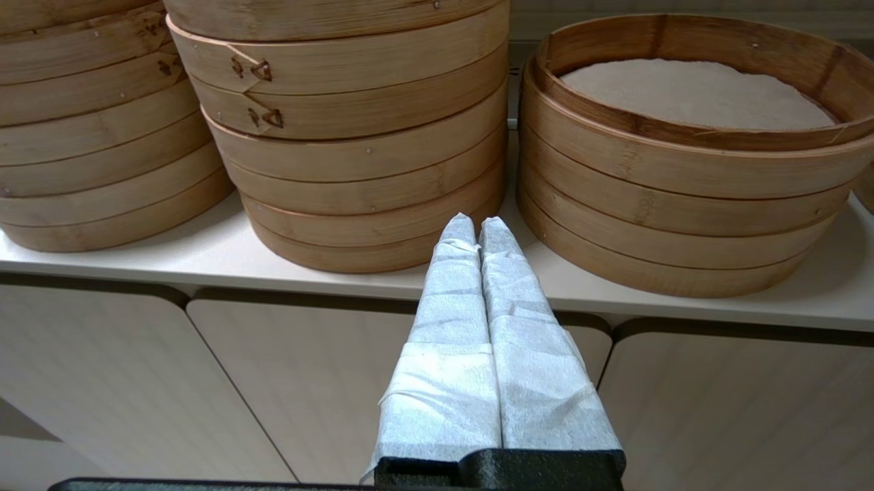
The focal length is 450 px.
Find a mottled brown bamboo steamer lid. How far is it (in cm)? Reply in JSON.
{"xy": [222, 19], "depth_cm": 26.8}
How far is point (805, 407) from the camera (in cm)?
41.4
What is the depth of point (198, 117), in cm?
44.2
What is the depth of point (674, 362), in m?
0.396
